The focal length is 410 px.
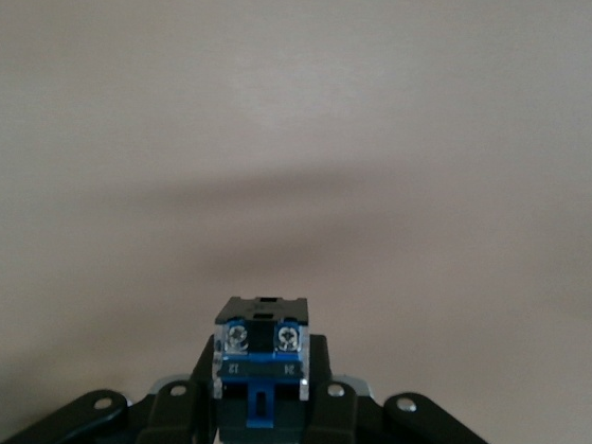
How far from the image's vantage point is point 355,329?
49.3cm

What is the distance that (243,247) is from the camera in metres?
0.47

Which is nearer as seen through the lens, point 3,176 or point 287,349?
point 287,349

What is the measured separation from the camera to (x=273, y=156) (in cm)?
44.5

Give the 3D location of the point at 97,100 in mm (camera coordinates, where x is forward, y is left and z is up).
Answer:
(426, 208, 128)

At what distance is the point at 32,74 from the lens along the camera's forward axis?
41.9 cm

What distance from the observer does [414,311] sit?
49.0 centimetres

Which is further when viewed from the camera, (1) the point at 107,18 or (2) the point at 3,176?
(2) the point at 3,176

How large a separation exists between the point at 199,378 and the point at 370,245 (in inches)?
14.26

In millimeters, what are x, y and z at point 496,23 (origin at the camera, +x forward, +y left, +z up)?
(420, -210, 208)

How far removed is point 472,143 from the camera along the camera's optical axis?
447 millimetres

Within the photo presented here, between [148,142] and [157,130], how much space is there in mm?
16

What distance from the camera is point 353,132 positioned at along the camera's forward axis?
441 mm

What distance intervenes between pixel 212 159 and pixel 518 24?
35.4 cm

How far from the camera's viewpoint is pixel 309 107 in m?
0.43

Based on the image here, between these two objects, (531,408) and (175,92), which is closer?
(175,92)

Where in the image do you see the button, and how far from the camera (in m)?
(261, 362), 0.127 m
